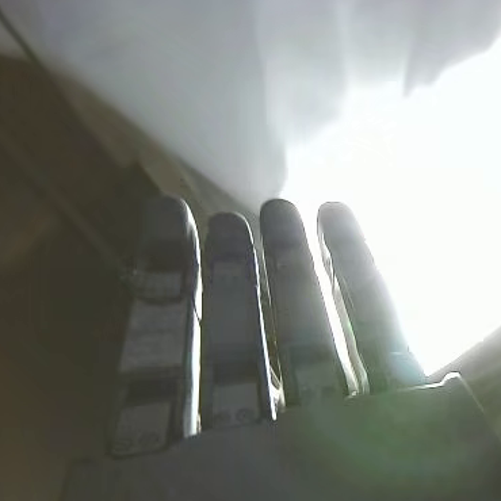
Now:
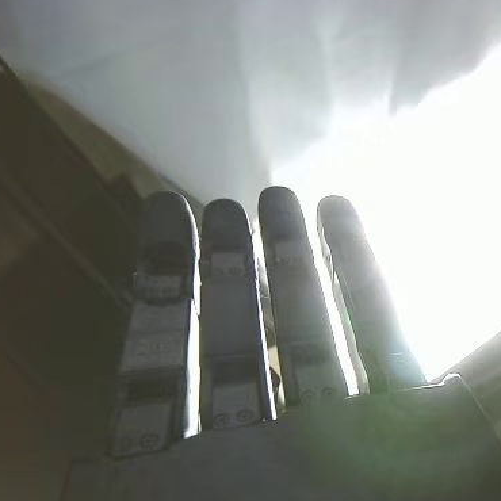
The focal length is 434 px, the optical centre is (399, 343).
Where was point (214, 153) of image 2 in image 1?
[230, 134]
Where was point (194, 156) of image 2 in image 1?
[210, 137]
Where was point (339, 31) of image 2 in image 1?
[354, 11]
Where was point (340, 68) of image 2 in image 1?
[355, 48]
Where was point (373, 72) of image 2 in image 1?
[387, 52]
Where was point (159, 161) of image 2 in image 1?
[175, 142]
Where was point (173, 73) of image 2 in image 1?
[191, 53]
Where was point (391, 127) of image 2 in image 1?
[406, 109]
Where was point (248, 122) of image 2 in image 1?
[264, 103]
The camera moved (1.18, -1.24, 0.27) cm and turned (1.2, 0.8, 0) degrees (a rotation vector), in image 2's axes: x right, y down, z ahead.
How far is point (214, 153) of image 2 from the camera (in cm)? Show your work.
In image 1: (230, 134)
Lens distortion: small
Without the rotation = (230, 134) rotated by (-1.2, -0.8, 0) degrees = (225, 144)
Parallax in x = 225 - 214 = 11 px
Pixels from centre = 225 - 399 = -174 px
Depth = (focal length * move right - pixels from centre * move ahead) / parallax = (434 * 1.18 - (-174) * 0.27) / 11 = (512.12 - (-46.98)) / 11 = 559.1 / 11 = 50.8 cm
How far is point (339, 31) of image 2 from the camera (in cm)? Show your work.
In image 1: (354, 11)
Lens distortion: too large to triangulate
Depth by eye ~ 48.6 cm
